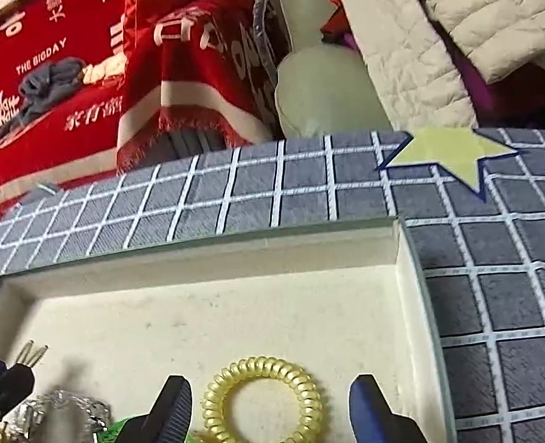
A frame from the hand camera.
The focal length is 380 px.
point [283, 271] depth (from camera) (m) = 0.21
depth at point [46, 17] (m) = 1.19
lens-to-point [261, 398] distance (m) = 0.16
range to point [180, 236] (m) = 0.27
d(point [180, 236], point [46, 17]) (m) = 1.56
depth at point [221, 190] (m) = 0.29
